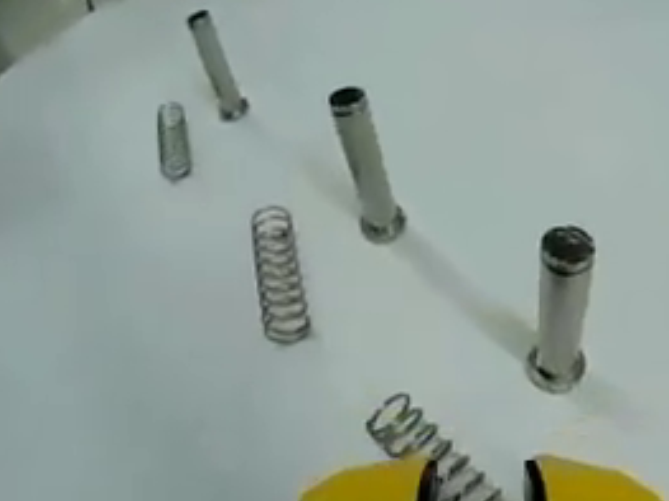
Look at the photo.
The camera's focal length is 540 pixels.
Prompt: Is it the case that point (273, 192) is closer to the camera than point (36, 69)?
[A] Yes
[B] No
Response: [A] Yes

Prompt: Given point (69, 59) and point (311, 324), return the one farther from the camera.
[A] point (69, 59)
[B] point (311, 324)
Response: [A] point (69, 59)

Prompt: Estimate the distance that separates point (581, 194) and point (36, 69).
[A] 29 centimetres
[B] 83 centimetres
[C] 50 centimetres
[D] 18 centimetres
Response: [C] 50 centimetres

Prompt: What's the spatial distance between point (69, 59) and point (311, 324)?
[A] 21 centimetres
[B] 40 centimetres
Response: [B] 40 centimetres

